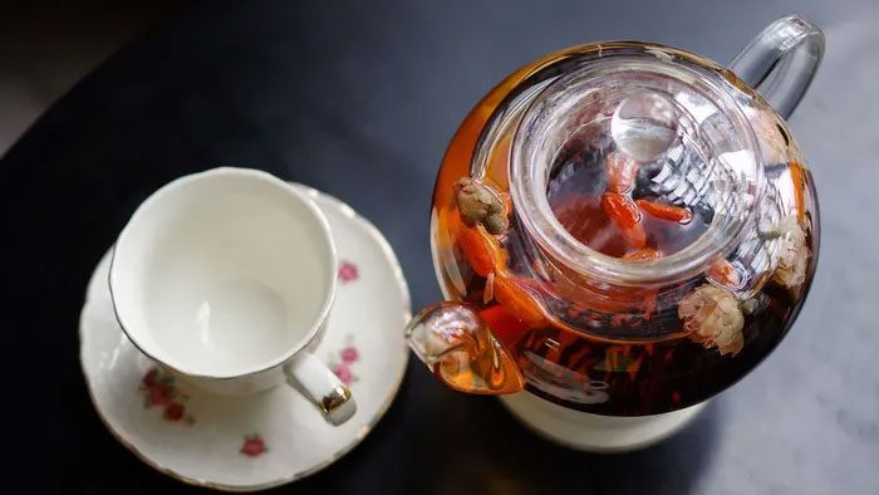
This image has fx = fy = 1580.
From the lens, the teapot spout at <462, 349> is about 541 mm away.
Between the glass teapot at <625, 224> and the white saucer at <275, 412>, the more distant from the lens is the white saucer.
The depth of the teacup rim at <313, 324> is 604 mm.
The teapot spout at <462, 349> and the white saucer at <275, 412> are 135 mm apart.
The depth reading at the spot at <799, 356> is 669 mm.
